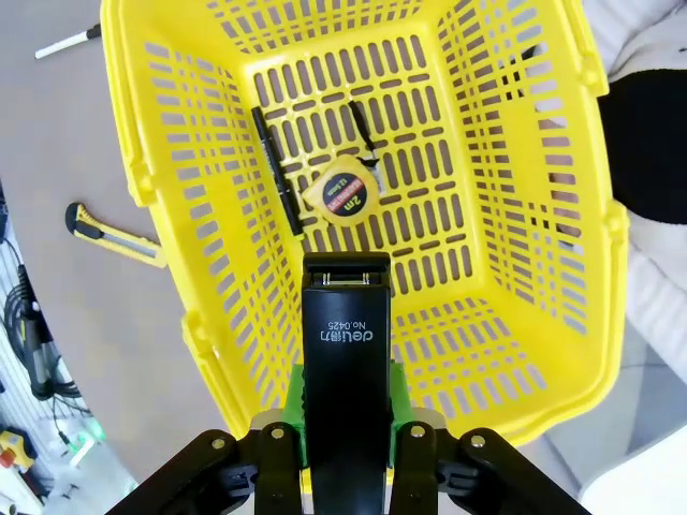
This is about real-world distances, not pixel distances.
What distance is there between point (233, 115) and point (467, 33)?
20.3 cm

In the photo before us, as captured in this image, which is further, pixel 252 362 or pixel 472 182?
pixel 472 182

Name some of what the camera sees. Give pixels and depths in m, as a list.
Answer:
- open basket [515,215]: 0.295 m
- stapler [346,370]: 0.112 m
- marker [67,43]: 0.304 m
- knife [113,235]: 0.366 m
- slim black pen [277,168]: 0.344 m
- small yellow-and-black tape measure [340,191]: 0.340 m

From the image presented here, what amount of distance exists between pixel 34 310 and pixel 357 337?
0.690 m

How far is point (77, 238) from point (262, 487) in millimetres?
421

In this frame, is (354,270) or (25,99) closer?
(354,270)

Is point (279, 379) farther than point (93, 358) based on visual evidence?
No

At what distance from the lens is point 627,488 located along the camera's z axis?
1.783 feet

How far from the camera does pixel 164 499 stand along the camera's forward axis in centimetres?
7.3

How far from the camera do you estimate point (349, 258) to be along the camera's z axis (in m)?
0.126

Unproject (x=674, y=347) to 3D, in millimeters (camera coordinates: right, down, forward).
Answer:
(335, 80, 287)

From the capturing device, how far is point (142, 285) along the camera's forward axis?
0.393 m

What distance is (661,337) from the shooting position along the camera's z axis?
302 millimetres

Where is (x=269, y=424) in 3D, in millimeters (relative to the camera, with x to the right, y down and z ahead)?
(-22, 47, 108)

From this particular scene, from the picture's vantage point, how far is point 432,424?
0.350 feet

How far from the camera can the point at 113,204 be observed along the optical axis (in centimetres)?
36.7

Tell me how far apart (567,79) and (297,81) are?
9.35 inches

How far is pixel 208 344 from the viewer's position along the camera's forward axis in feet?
0.667
